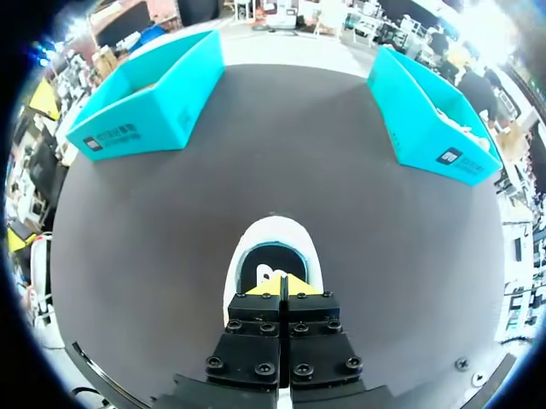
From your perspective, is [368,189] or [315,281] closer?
[315,281]

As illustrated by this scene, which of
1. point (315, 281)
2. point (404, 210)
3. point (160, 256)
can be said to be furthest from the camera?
point (404, 210)

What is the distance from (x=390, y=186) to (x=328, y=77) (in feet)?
1.105

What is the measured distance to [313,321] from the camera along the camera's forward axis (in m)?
0.069

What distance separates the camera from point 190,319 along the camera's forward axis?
0.641ft

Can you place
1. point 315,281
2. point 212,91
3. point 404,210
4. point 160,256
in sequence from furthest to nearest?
point 212,91 > point 404,210 > point 160,256 > point 315,281

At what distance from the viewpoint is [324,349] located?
5.1 cm

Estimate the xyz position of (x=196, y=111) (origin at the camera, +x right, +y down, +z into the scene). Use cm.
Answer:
(-17.7, -19.8, 28.9)

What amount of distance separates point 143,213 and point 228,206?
15.9cm

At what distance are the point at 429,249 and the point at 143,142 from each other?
0.572m

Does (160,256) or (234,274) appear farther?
(160,256)

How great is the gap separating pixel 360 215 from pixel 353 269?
0.275 feet

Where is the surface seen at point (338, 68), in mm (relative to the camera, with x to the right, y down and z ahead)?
(162, -429, 403)

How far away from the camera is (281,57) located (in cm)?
40.5

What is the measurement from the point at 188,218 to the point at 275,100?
287mm

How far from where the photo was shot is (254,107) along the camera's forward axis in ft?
1.042

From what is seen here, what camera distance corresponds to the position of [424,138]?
0.217m

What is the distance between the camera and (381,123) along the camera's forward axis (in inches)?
13.07

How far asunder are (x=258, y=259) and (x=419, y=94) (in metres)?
0.356

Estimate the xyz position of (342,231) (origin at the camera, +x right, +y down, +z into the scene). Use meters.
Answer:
(0.083, 0.031, 0.251)

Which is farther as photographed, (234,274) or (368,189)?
(368,189)

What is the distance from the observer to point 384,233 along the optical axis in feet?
0.831

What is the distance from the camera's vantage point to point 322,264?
234mm
